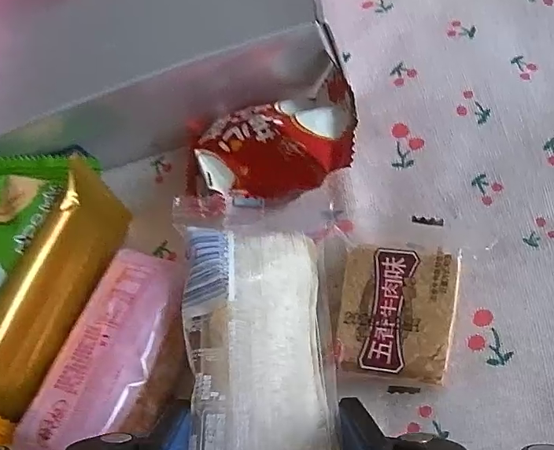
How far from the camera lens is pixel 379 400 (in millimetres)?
175

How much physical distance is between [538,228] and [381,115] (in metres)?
0.073

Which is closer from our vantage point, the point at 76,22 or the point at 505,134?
the point at 505,134

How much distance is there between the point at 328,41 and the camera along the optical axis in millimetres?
194

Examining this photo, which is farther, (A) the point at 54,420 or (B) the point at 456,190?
(B) the point at 456,190

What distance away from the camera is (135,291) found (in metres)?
0.186

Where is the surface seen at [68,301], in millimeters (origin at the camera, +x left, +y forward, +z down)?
(73, 197, 26)

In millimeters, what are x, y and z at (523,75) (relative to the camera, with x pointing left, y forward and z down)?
(-94, 205, -58)

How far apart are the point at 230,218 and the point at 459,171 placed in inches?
3.19

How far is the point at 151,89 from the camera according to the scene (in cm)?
20.6

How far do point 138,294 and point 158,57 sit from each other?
13.5cm

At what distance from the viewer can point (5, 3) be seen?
347mm

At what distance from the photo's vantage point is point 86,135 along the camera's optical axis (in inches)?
8.86

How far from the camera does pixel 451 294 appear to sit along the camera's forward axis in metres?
0.160

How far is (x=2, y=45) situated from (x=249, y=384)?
0.295 meters

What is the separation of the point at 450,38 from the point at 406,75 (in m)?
0.026

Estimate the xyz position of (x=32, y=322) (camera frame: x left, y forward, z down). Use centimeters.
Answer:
(8.2, 18.4, 3.2)

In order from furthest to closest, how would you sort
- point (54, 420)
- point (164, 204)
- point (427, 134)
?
point (164, 204)
point (427, 134)
point (54, 420)

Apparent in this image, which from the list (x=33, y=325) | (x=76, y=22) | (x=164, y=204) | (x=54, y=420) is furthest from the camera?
(x=76, y=22)

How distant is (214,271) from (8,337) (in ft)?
0.264

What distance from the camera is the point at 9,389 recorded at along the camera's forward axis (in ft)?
0.570

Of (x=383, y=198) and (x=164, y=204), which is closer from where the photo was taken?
(x=383, y=198)

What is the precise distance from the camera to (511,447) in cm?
15.6
